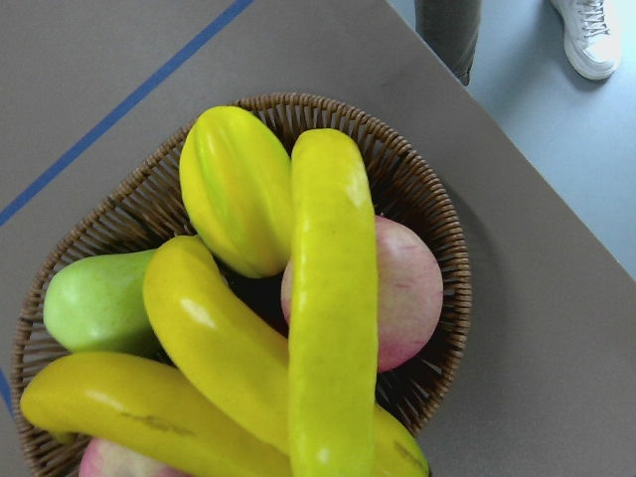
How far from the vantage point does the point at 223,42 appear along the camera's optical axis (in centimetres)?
34.2

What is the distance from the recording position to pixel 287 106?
283 millimetres

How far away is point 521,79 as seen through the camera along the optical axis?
112.6 centimetres

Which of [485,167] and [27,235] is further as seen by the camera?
[27,235]

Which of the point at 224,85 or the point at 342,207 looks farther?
the point at 224,85

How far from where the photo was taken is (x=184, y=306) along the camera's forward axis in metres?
0.221

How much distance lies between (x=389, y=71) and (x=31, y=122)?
0.962 feet

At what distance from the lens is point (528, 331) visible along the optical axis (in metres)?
0.275

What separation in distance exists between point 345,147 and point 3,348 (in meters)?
0.330

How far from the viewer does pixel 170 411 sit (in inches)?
8.67

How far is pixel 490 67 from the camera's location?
1146mm

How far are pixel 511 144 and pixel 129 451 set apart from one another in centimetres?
28.3

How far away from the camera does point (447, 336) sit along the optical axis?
0.808 ft

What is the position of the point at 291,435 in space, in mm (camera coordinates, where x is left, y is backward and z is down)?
(10, -176, 76)

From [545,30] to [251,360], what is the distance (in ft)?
4.010

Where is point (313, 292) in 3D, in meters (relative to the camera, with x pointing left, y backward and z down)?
(0.002, -0.179, 0.022)

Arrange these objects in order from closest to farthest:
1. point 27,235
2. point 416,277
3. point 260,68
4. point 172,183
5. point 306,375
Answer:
point 306,375 < point 416,277 < point 172,183 < point 260,68 < point 27,235

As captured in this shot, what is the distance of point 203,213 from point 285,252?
51 millimetres

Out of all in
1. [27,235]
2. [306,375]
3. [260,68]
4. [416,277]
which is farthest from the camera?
[27,235]

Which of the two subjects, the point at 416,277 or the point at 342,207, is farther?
the point at 416,277

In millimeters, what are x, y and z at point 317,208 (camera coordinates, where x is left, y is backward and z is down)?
(0, -190, -12)

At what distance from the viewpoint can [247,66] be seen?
335 millimetres

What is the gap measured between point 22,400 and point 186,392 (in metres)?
0.107
